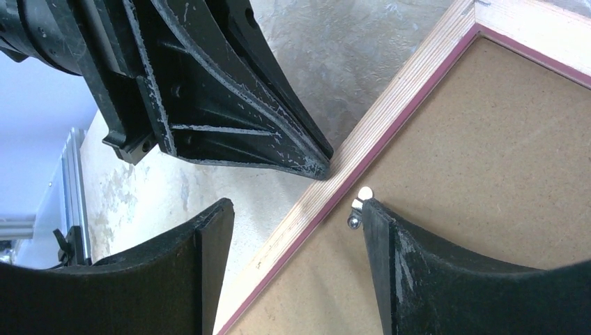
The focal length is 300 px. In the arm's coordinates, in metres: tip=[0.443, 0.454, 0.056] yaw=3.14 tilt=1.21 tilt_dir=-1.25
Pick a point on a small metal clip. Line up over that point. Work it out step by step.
Small metal clip: pixel (359, 207)
Spot straight below the gripper: (319, 205)
Error right in the image ≈ 0.019 m
Error up in the image ≈ -0.002 m
Image right, in the arm's axes = (cos(yaw), sin(yaw)) = (cos(3.14), sin(3.14)) = (-1.000, 0.002)
Image up, in the arm's axes = (-sin(yaw), cos(yaw)) = (-0.002, -1.000)
Move = error right × image right + error up × image up = 0.019 × (-1.000, 0.002) + (-0.002) × (-0.002, -1.000) = (-0.019, 0.002) m
New position = tip + move = (0.443, 0.454) + (-0.019, 0.002) = (0.424, 0.456) m
Length of the move = √((-0.019)² + 0.002²) = 0.019 m
Already lined up (within 0.02 m)? 0.019 < 0.02, so yes
